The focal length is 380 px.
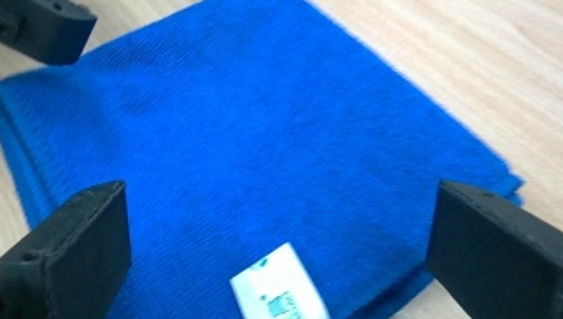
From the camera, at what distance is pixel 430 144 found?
5.29 inches

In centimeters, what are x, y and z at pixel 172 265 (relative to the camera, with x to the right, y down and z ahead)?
(-3.3, 3.3, 11.3)

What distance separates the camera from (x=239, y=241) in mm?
120

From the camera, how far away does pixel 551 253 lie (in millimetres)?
65

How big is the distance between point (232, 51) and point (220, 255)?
0.286 feet

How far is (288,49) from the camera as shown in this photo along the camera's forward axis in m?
0.161

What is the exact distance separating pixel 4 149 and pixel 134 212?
0.190 ft

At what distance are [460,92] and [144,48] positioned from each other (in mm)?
143

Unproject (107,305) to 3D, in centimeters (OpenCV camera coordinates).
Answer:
(-3.7, 3.2, 7.8)

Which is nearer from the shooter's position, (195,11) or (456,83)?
(195,11)

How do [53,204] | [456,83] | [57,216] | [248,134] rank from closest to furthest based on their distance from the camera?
[57,216] < [53,204] < [248,134] < [456,83]

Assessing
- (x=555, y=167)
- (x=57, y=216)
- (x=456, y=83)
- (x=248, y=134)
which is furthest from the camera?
(x=456, y=83)

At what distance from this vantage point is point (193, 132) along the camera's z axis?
0.144 metres

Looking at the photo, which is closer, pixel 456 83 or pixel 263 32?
pixel 263 32

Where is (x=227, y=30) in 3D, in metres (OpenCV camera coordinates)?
(-0.024, -0.055, 0.164)

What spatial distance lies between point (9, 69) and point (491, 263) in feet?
0.699

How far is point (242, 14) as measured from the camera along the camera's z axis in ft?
0.555

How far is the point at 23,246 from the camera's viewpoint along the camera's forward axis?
0.199 feet

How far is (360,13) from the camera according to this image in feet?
0.710

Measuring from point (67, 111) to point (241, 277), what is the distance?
0.092 m

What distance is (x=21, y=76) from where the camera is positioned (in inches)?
5.48

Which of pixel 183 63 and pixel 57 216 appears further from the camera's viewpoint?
pixel 183 63

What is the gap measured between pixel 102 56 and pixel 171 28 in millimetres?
31
